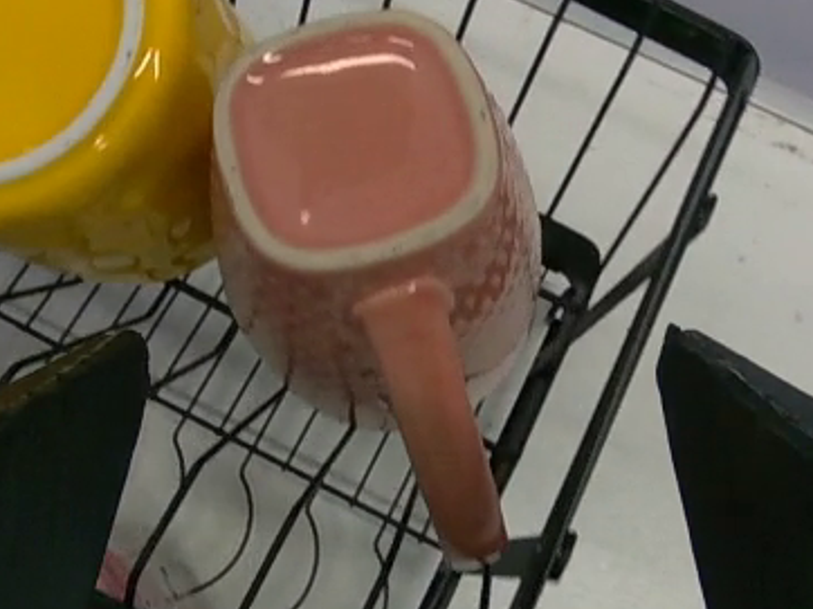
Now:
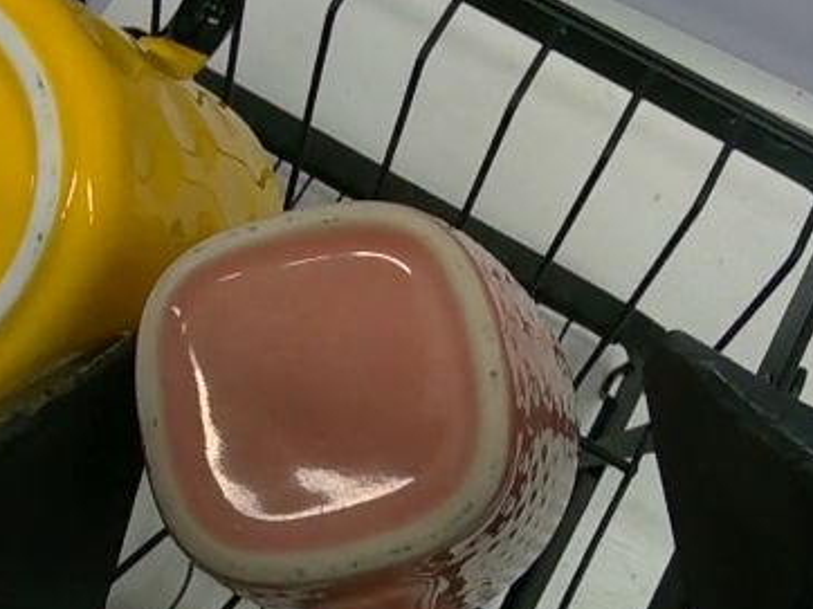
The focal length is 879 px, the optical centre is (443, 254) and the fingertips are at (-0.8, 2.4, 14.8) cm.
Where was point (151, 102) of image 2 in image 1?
out of view
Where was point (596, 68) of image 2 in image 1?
out of view
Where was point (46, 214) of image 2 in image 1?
[132, 40]
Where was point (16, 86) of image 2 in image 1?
out of view
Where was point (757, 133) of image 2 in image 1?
[669, 21]
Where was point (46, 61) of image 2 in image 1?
out of view
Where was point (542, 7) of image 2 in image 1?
out of view
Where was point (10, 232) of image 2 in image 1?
[102, 56]
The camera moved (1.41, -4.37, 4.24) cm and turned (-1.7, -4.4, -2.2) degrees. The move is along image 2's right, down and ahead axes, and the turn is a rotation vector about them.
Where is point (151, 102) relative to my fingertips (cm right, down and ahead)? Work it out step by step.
Match in image 1: out of view, so can't triangulate
Estimated depth ≈ 15.2 cm
Right of the camera = (x − centre x) × depth ÷ focal length = (151 − 443) × 15.2 ÷ 879 = -5.0 cm
Down from the camera = (y − centre y) × depth ÷ focal length = (102 − 254) × 15.2 ÷ 879 = -2.6 cm
From the fingertips = (right, down, depth) − fingertips = (-5.0, -2.6, 15.2) − (-0.8, 2.4, 14.8) = (-4.2, -5.0, 0.4) cm
Would the fingertips close on that exact spot? no
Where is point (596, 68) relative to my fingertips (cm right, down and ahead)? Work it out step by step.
Match in image 1: out of view, so can't triangulate
Estimated depth ≈ 21.0 cm
Right of the camera = (x − centre x) × depth ÷ focal length = (596 − 443) × 21.0 ÷ 879 = 3.7 cm
Down from the camera = (y − centre y) × depth ÷ focal length = (68 − 254) × 21.0 ÷ 879 = -4.4 cm
From the fingertips = (right, down, depth) − fingertips = (3.7, -4.4, 21.0) − (-0.8, 2.4, 14.8) = (4.5, -6.8, 6.2) cm
Would the fingertips close on that exact spot? no
